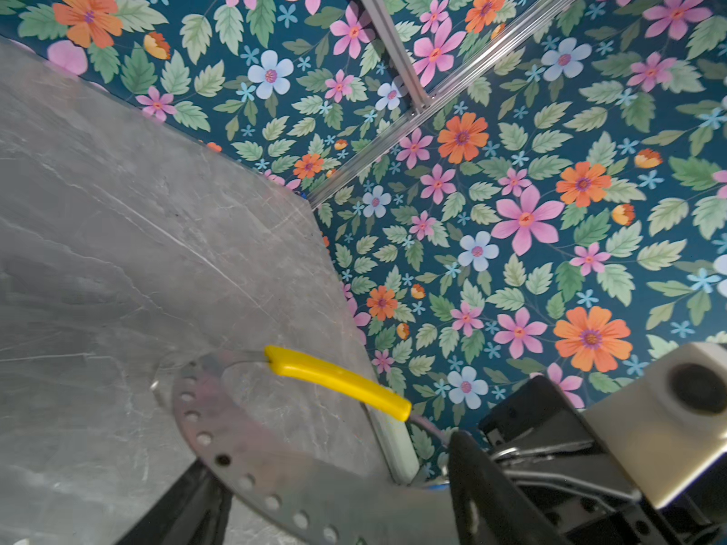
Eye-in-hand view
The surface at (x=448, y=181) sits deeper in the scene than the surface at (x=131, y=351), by 0.464 m.
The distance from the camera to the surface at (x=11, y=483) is 0.207 m.
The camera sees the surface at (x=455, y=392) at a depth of 0.727 m.
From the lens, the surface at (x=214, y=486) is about 0.076 m away.
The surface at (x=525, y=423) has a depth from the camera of 0.212 m.
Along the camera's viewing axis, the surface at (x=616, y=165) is 0.626 m out.
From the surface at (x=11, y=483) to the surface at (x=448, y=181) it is 0.822 m.
